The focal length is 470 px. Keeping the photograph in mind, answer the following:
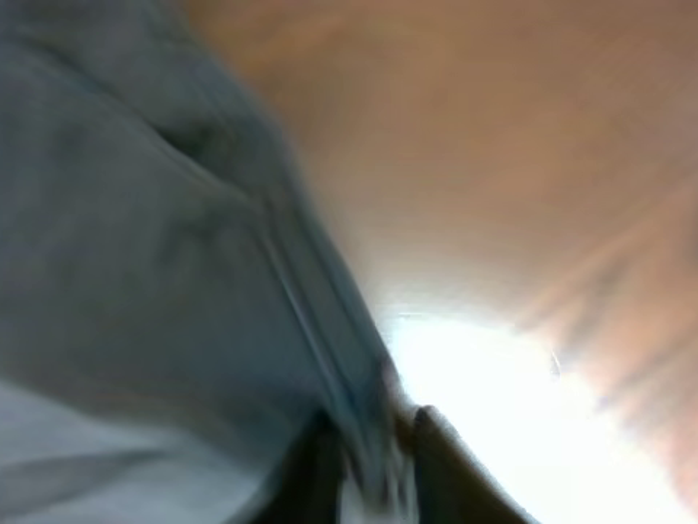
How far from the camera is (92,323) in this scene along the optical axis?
0.674 ft

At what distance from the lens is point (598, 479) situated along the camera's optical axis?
25.3cm

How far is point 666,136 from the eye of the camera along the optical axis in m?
0.232

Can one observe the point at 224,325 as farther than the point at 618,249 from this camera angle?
No

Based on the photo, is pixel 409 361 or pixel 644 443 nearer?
pixel 409 361

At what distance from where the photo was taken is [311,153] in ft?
0.699

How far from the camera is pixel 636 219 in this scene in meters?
0.236

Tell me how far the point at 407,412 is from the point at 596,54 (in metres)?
0.199

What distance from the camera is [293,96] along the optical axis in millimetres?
209

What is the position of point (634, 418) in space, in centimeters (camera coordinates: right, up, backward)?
(15.9, -8.7, -25.1)

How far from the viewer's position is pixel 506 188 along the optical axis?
22.6cm

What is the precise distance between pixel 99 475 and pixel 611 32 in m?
0.315

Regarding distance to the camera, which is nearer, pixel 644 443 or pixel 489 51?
pixel 489 51

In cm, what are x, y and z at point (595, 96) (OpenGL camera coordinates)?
(12.2, 8.2, -22.5)

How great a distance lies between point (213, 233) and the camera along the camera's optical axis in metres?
0.209

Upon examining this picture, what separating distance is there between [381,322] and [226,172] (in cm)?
9.8

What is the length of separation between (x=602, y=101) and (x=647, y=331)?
0.409ft

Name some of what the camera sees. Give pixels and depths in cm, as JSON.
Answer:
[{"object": "grey shorts", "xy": [83, 262], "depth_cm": 20.2}]
